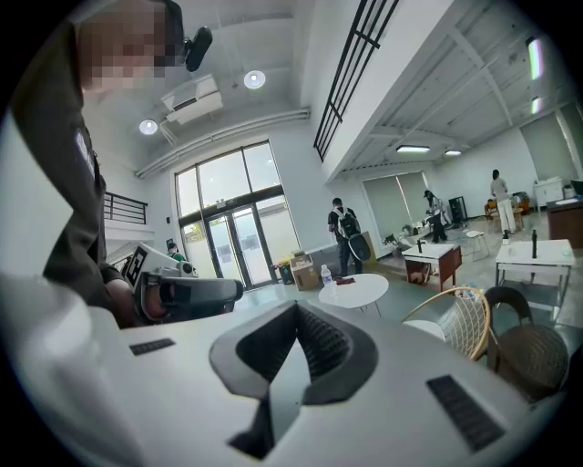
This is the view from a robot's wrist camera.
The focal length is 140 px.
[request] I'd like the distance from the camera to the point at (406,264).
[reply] ~165.6 cm
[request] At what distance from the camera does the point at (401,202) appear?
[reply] ~428.2 cm
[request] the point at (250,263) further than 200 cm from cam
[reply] yes
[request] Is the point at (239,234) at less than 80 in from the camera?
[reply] no
